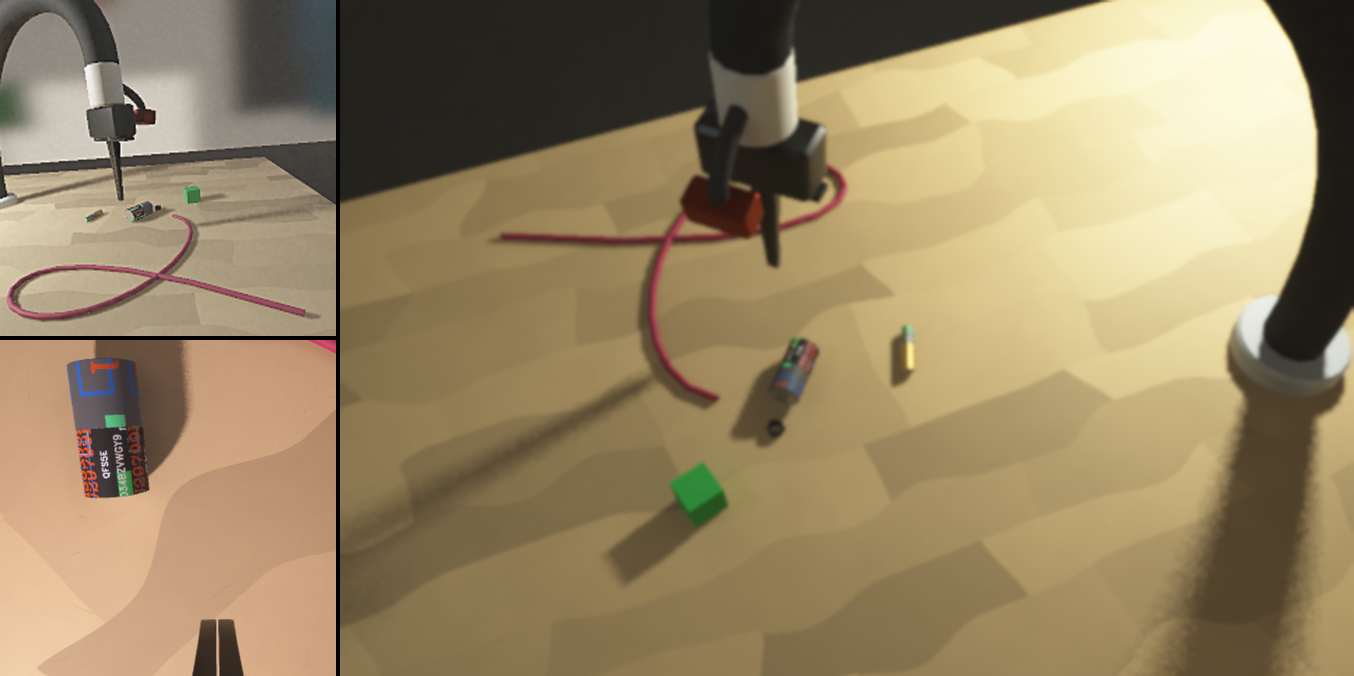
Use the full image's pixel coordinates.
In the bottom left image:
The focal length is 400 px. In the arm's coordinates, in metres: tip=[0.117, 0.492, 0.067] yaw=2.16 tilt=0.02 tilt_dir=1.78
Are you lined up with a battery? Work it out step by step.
Battery: at (109, 427)
Spot straight below the gripper: (213, 562)
Error right in the image ≈ -0.039 m
Error up in the image ≈ 0.061 m
Image right, in the arm's axes = (cos(yaw), sin(yaw)) = (cos(2.16), sin(2.16)) = (-0.556, 0.831)
Image up, in the arm's axes = (-sin(yaw), cos(yaw)) = (-0.831, -0.556)
Move = error right * image right + error up * image up = -0.039 * (-0.556, 0.831) + 0.061 * (-0.831, -0.556) = (-0.029, -0.066) m
Target = tip + move = (0.117, 0.492) + (-0.029, -0.066) = (0.088, 0.426) m
Length of the move = sqrt((-0.029)^2 + (-0.066)^2) = 0.072 m
Lined up (within 0.02 m)? 0.072 >= 0.02, so no
